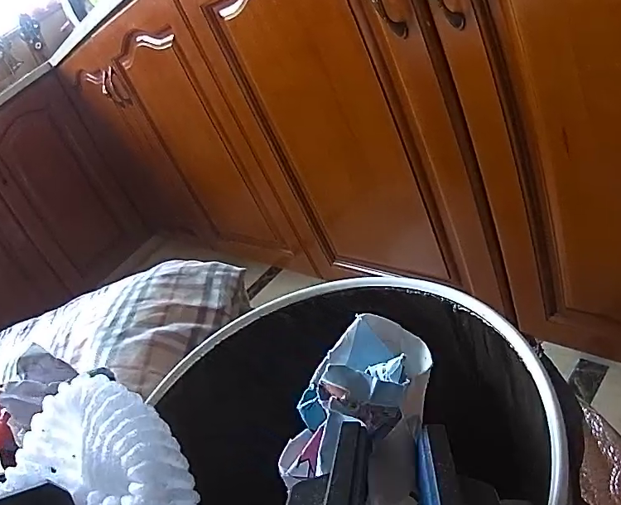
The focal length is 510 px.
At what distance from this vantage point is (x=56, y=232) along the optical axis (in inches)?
61.20

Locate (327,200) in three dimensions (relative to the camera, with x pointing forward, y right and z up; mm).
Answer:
(878, 28, 90)

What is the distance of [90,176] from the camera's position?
159.1 cm

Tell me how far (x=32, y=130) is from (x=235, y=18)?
3.484 ft

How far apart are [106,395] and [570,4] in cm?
46.3

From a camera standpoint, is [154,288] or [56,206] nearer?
[154,288]

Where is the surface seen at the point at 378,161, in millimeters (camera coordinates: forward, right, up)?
(715, 95, 130)

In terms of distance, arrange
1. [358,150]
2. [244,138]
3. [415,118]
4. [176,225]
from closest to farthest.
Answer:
[415,118], [358,150], [244,138], [176,225]

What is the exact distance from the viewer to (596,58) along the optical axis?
0.397 meters

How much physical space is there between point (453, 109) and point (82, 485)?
53.8 centimetres

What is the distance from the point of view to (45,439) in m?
0.154

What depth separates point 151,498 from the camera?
0.442ft

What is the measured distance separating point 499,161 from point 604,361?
0.359 m

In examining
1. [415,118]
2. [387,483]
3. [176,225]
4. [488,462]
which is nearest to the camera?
[387,483]

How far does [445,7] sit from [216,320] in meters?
0.378

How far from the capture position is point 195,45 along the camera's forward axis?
83.0cm

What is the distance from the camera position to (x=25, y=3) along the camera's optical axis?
1.651m

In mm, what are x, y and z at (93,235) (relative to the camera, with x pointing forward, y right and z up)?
(1633, -744, 72)

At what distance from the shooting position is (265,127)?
2.811 feet

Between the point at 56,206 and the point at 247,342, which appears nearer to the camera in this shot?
the point at 247,342

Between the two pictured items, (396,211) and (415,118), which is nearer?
(415,118)

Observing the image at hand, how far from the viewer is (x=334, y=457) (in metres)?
0.104

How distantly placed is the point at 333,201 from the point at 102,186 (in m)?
1.067
